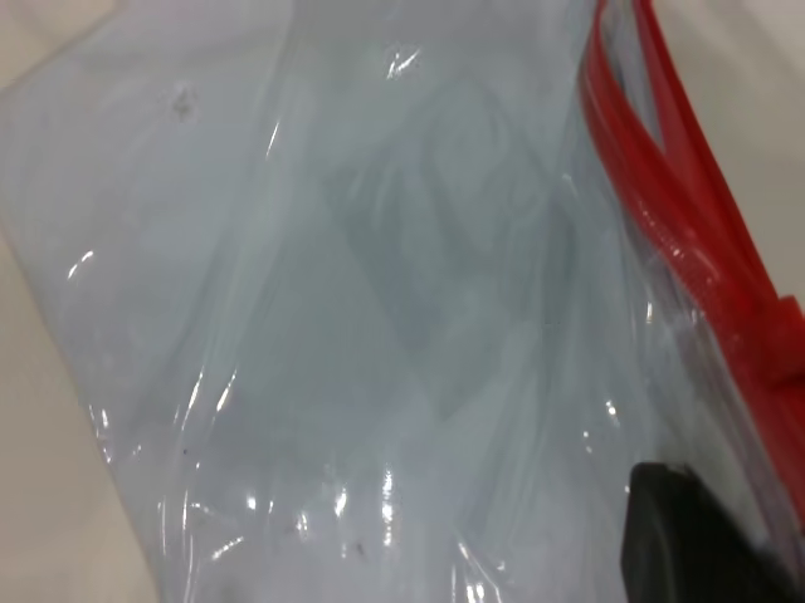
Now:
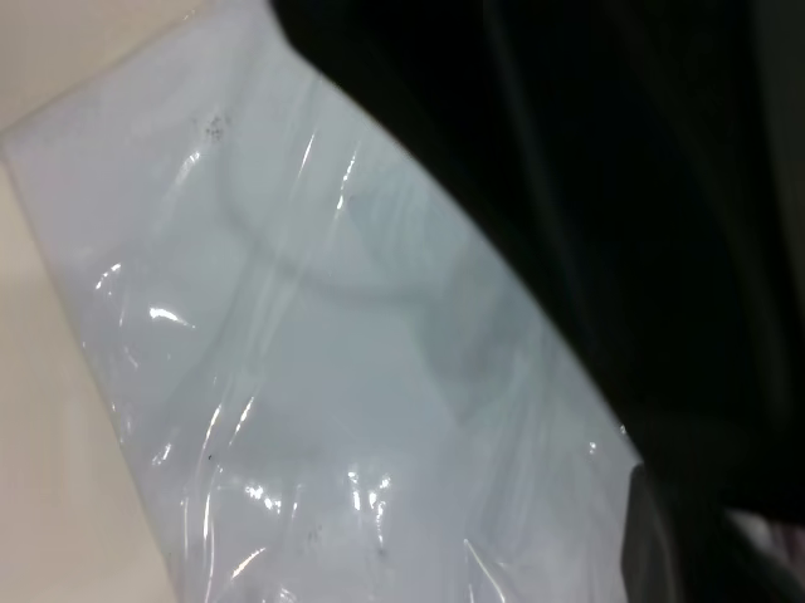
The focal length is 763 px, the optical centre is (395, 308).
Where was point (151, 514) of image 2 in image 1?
[127, 510]
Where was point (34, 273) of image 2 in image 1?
out of view
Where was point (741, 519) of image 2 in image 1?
on the gripper
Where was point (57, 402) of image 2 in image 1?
[31, 397]
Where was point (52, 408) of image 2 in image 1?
[26, 404]
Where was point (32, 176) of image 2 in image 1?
out of view
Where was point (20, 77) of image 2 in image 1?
out of view
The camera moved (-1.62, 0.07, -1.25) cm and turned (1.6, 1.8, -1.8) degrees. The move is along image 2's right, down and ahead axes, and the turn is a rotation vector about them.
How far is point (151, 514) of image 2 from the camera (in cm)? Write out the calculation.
Same point in image 1: (127, 510)
Lens distortion: small
Without the rotation = (127, 510) rotated by (-1.6, -1.8, 1.8) degrees = (91, 526)
Parallax in x = 91 - 151 = -60 px
Pixels from centre = 91 - 395 = -304 px
Depth = (focal length * move right - pixels from centre * move ahead) / parallax = (763 * (-1.62) - (-304) * (-1.25)) / (-60) = (-1236.06 - 380) / (-60) = -1616.06 / (-60) = 26.9 cm
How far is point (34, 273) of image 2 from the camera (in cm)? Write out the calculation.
Same point in image 1: out of view, so can't triangulate
Estimated depth: about 31.1 cm
